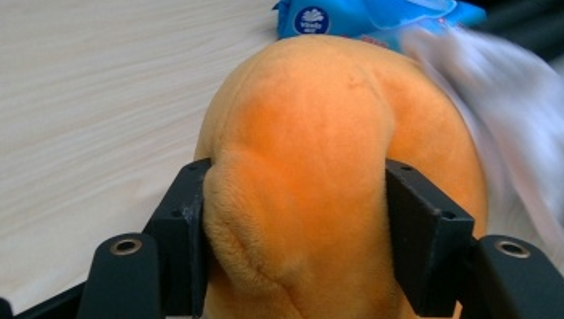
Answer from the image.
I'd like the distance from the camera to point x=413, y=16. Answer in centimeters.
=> Approximately 32 cm.
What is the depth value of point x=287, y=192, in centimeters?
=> 8 cm from the camera.
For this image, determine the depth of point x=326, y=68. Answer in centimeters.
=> 9 cm or so.
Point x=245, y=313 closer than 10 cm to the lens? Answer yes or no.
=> yes
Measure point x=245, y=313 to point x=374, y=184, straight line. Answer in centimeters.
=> ~4 cm
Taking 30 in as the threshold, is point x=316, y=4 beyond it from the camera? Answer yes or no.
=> no
